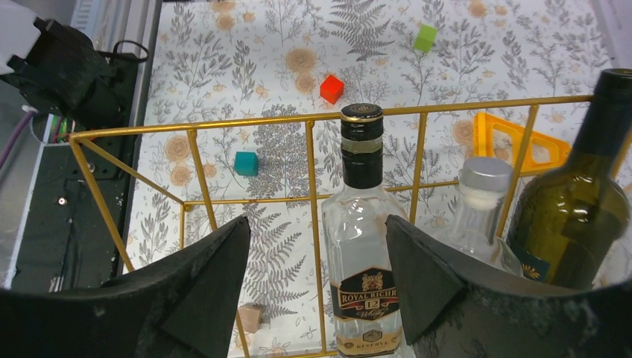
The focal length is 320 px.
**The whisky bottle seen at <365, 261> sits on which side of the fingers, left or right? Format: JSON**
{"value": "right"}

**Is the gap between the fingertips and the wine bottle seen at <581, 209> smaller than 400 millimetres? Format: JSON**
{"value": true}

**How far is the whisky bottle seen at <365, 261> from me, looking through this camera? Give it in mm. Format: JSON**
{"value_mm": 242}

